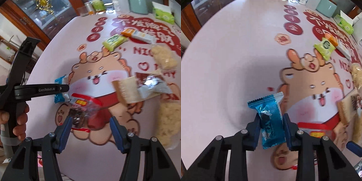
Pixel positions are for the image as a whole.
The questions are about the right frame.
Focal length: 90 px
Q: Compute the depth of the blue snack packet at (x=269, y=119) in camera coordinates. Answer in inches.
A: 4.2 in
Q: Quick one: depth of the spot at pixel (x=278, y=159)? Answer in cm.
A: 11.2 cm
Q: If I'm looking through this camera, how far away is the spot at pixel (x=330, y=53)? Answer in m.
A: 0.160 m
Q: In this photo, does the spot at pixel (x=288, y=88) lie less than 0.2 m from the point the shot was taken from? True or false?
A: true
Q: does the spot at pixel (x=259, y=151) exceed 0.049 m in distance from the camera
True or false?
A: true
